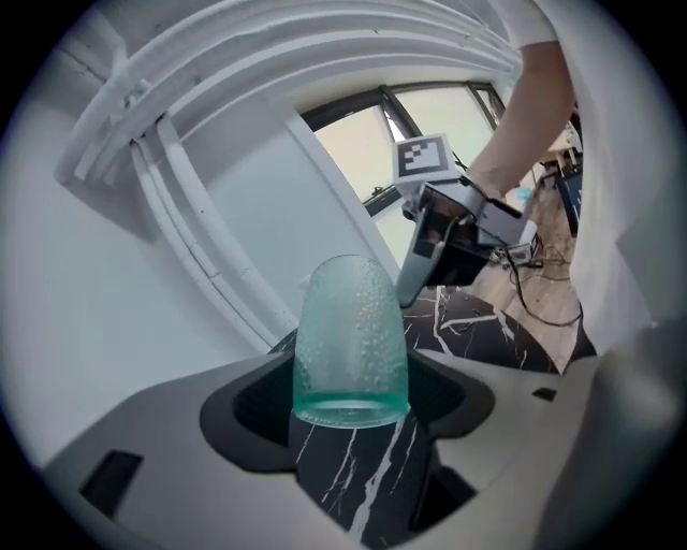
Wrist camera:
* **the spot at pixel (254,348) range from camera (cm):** 65.2
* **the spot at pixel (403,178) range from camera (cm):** 14.2
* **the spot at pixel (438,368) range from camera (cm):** 7.4
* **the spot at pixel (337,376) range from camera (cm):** 8.1
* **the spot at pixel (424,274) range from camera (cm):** 14.9
